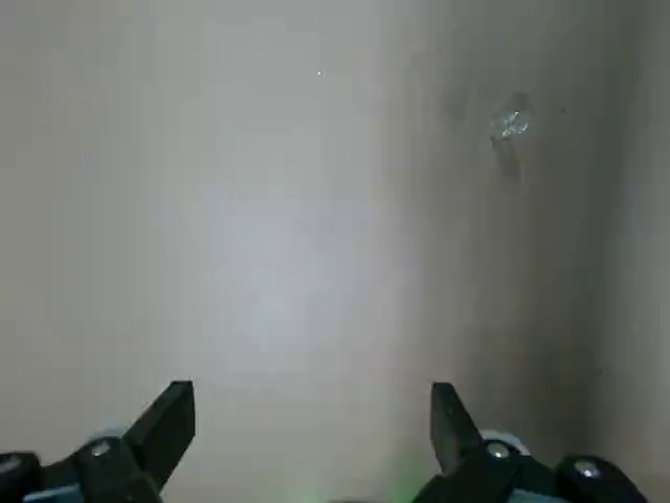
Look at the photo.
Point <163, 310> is 0.0 cm above the tabletop.
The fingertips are 44.2 cm off the tabletop.
